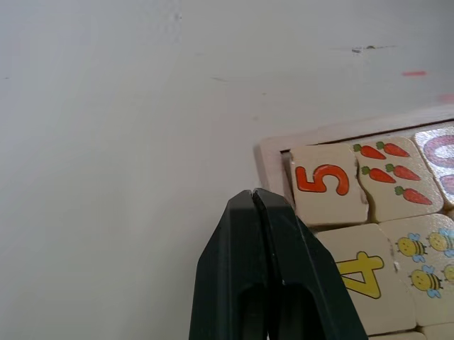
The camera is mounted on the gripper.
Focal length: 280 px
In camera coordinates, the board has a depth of 11.4cm.
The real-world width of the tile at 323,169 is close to 2.7cm.
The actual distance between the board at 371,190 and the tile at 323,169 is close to 2.1cm.
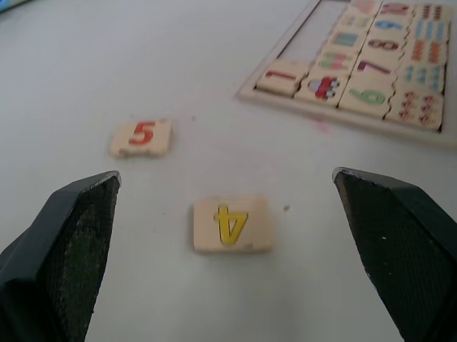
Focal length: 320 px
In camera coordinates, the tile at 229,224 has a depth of 14.2cm.
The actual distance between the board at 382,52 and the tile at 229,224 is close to 18.9cm.
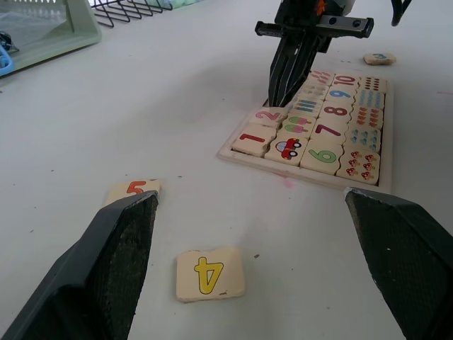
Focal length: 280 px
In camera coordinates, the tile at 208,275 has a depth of 14.4cm.
